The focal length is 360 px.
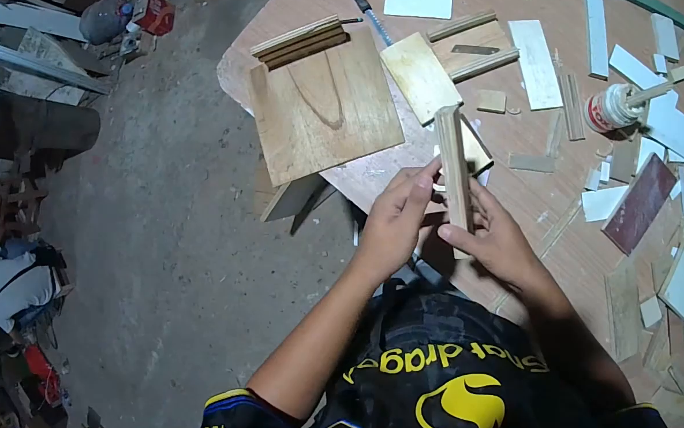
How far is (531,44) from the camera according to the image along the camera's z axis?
0.580m

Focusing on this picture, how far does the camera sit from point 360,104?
0.665 m

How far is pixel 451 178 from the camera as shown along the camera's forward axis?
35.9 centimetres

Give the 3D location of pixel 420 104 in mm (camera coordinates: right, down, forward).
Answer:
(140, -203, 627)

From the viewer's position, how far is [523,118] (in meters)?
0.603

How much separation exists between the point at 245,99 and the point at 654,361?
113.9cm

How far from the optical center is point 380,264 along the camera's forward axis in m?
0.364

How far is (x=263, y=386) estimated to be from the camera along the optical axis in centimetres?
36.1

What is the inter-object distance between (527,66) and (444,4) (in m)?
0.212

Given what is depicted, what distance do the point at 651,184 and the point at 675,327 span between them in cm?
37.5

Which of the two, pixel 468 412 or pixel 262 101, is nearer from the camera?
pixel 468 412

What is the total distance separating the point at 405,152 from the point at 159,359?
6.403ft

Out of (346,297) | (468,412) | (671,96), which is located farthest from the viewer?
(671,96)

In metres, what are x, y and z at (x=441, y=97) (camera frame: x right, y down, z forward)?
(0.180, -0.219, 0.620)

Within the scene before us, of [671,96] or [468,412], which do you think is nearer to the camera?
[468,412]

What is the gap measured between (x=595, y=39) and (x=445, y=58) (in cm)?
33.7

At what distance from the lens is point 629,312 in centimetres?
55.7

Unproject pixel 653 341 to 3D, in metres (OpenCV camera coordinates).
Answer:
(0.717, 0.309, 0.556)

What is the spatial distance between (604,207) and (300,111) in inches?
25.82

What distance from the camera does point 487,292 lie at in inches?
25.33

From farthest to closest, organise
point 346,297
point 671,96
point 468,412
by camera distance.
point 671,96 > point 346,297 > point 468,412

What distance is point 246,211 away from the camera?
160.1 cm

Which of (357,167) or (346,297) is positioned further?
(357,167)
